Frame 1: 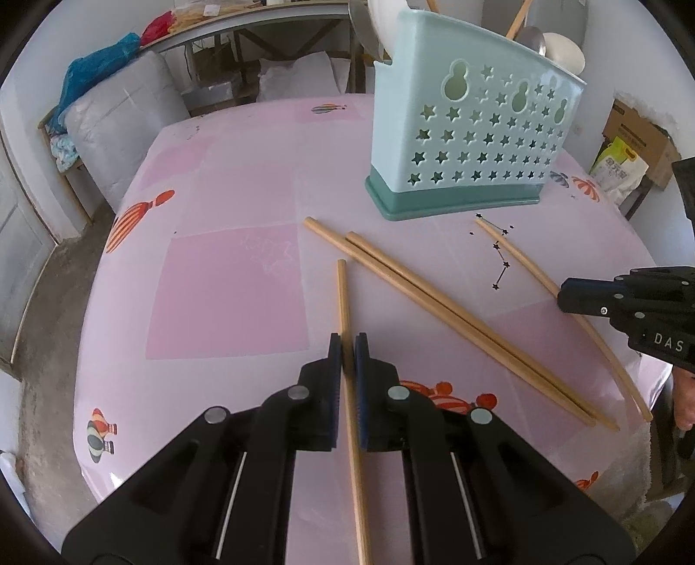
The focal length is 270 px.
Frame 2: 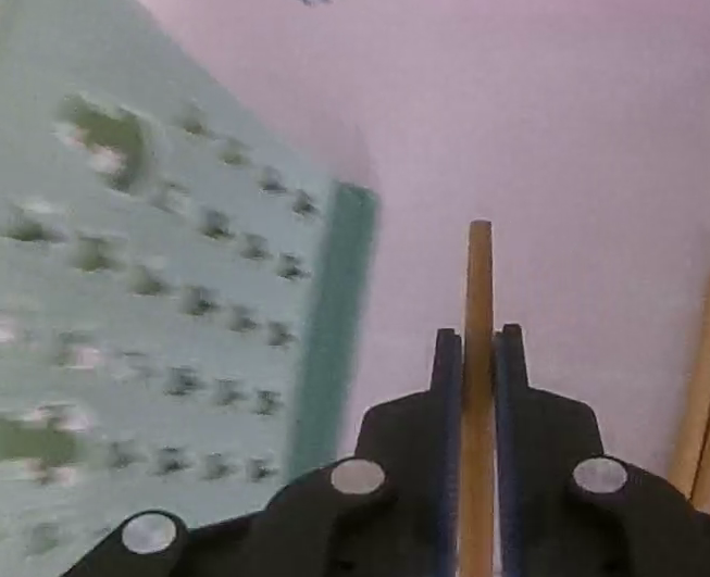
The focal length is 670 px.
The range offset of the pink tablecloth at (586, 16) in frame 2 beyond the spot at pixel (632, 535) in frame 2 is 124 millimeters.
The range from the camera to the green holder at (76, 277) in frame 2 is 125 millimeters.
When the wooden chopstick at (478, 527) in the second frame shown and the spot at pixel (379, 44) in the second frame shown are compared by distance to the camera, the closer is the wooden chopstick at (478, 527) in the second frame shown.
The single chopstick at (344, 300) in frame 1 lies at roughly 142 millimeters from the camera.
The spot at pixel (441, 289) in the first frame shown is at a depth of 151 millimeters.
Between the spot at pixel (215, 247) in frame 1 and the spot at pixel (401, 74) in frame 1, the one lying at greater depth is the spot at pixel (215, 247) in frame 1.
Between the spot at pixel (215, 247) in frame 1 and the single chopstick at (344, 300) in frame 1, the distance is 97 millimeters.
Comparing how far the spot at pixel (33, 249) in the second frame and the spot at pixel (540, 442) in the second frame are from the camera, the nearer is the spot at pixel (540, 442) in the second frame.
